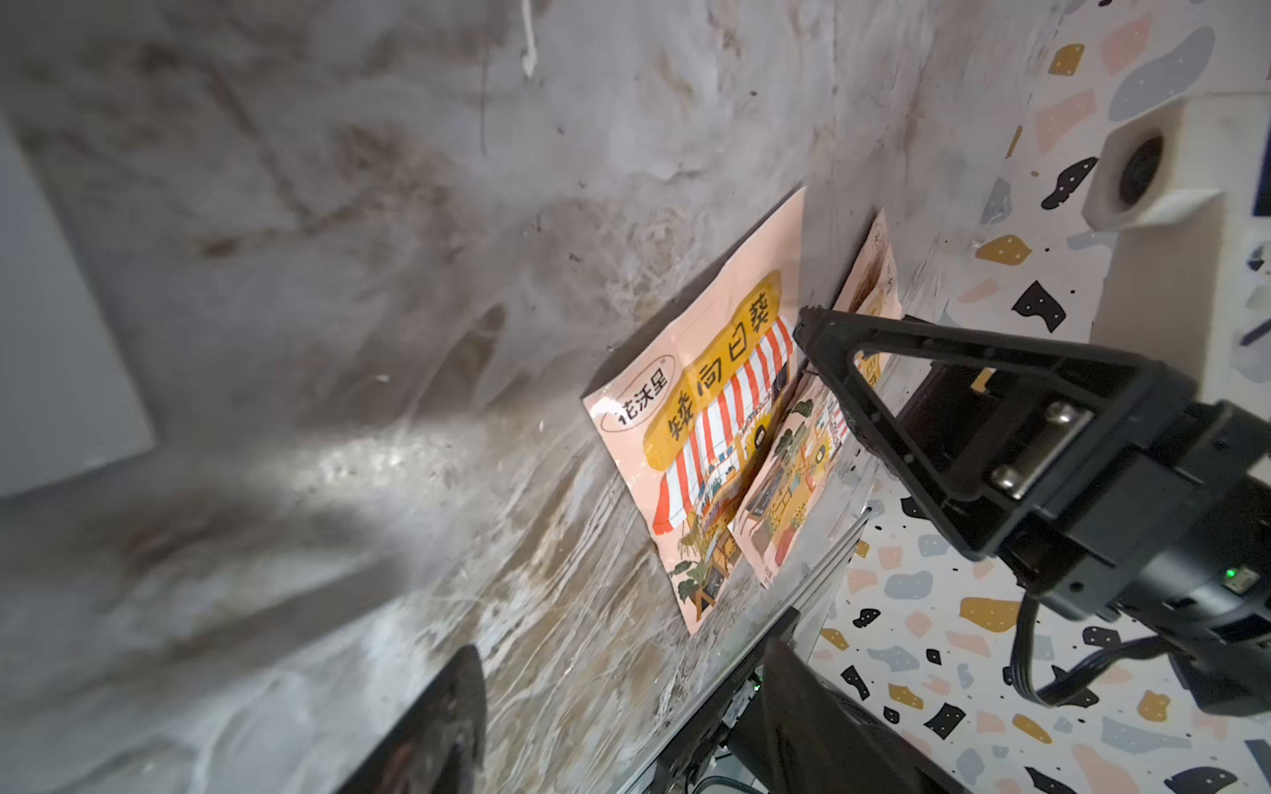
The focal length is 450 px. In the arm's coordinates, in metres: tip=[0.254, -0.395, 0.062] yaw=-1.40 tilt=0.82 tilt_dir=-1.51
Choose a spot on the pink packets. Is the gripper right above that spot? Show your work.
Pink packets: at (715, 425)
Where the gripper would land: (511, 551)
Gap right in the image ≈ 0.093 m
Gap up in the image ≈ -0.005 m, ignoring height (the point only appears above the landing spot because of the viewpoint)
Image right, in the arm's axes = (cos(yaw), sin(yaw)) = (cos(-1.40), sin(-1.40)) = (0.170, -0.985)
Image up, in the arm's axes = (-sin(yaw), cos(yaw)) = (0.985, 0.170)
Move = gap right * image right + gap up * image up = 0.093 * (0.170, -0.985) + (-0.005) * (0.985, 0.170) = (0.011, -0.092) m
New position = tip + move = (0.254, -0.395) + (0.011, -0.092) = (0.265, -0.487) m
Distance to move = sqrt(0.011^2 + (-0.092)^2) = 0.093 m
Lined up (within 0.02 m)? 0.093 >= 0.02, so no
